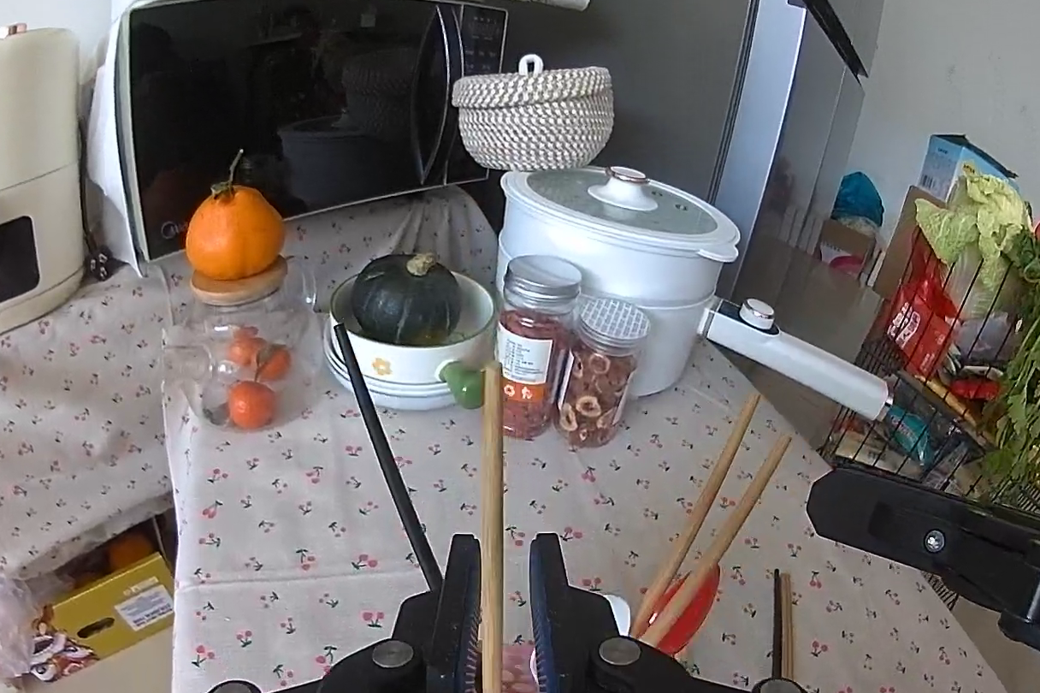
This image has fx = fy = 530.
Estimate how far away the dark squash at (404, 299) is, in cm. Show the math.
Real span ≈ 9.9 cm
Endpoints: (351, 299), (462, 299)
Span in the image = 462 − 351 = 111 px
Depth = focal length × real span / span in the image = 530 × 9.9 / 111 = 47.3 cm
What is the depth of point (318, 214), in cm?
57.0
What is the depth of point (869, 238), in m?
2.123
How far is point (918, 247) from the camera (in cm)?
43.9
